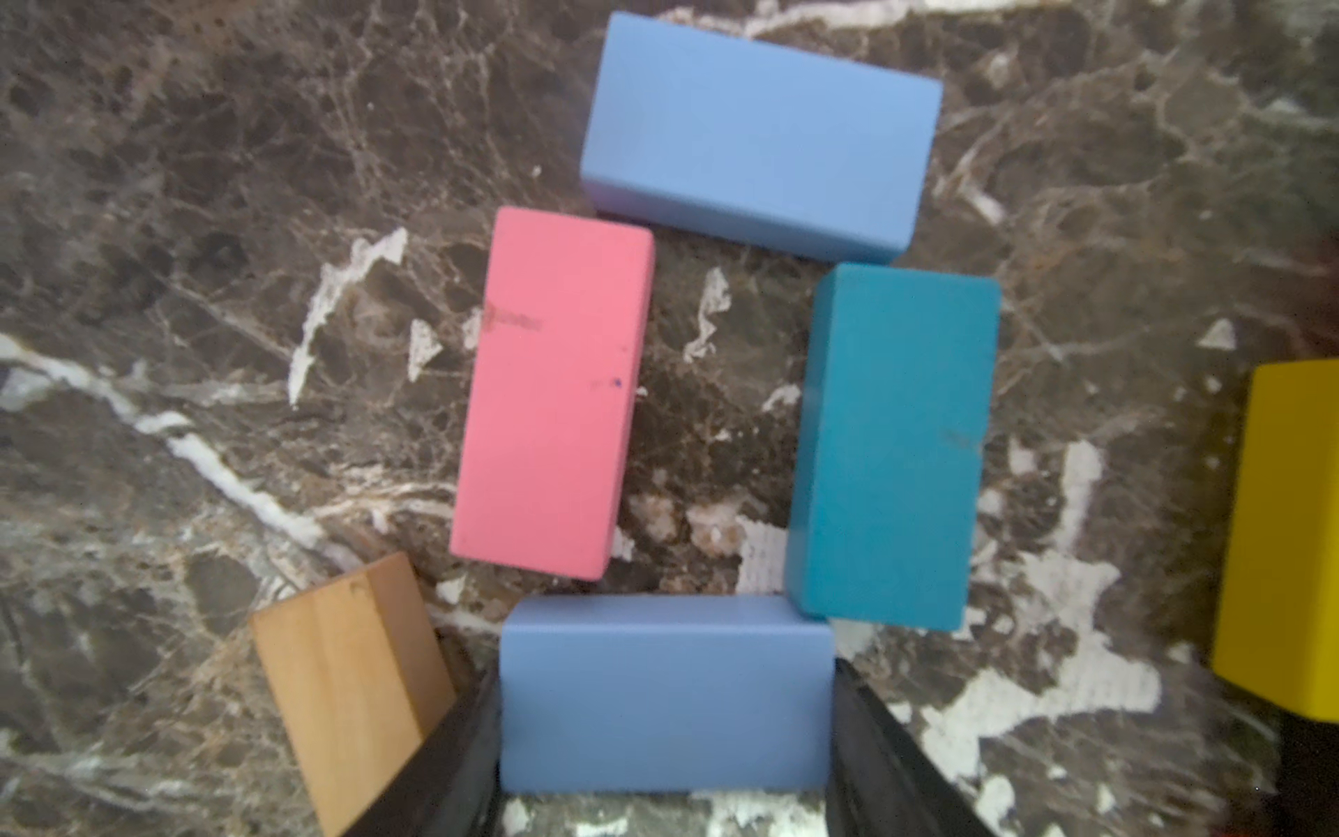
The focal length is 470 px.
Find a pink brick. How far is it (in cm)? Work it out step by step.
Position in the image: (551, 391)
Endpoints: (471, 382), (633, 406)
Apparent size = √((633 - 471)² + (406 - 382)²) = 164 px
Physical size ≈ 3.0 cm
Depth = focal length · physical size / apparent size = 470 · 3.0 / 164 = 8.6 cm
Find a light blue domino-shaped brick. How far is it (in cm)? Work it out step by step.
Position in the image: (664, 695)
Endpoints: (501, 695), (831, 693)
Apparent size = √((831 - 501)² + (695 - 693)²) = 330 px
Physical size ≈ 5.9 cm
Depth = focal length · physical size / apparent size = 470 · 5.9 / 330 = 8.4 cm
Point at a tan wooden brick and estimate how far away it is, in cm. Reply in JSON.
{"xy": [349, 687], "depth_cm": 8.7}
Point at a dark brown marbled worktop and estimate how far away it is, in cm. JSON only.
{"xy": [180, 289], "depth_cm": 10.2}
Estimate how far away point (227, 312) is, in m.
0.101
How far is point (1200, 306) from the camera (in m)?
0.097
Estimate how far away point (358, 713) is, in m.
0.088
